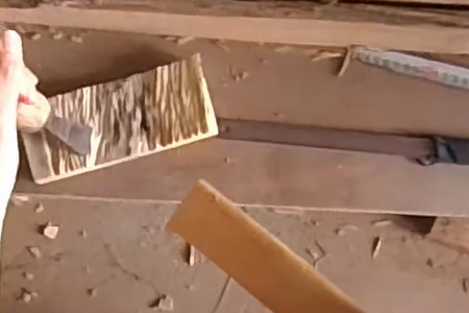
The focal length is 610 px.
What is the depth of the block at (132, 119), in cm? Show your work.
Endpoints: (22, 146), (210, 92)
Actual size ≈ 18.1 cm
Size in the image = sqrt((210 - 22)^2 + (146 - 92)^2) = 196 px
Distance = focal length * actual size / size in the image = 610 * 18.1 / 196 = 56.3 cm
